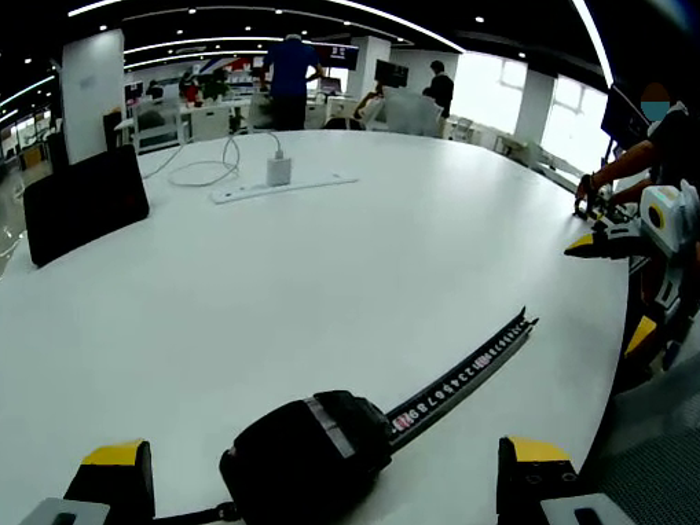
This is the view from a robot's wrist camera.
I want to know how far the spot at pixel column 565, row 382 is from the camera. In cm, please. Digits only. 22.7
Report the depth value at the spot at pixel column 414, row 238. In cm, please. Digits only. 41.7
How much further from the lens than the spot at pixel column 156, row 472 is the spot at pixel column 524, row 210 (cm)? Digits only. 54.9
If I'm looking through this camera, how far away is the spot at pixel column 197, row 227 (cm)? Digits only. 37.4
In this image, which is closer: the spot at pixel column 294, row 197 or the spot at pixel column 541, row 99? spot at pixel column 294, row 197
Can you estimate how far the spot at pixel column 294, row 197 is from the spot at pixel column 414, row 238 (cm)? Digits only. 21.4
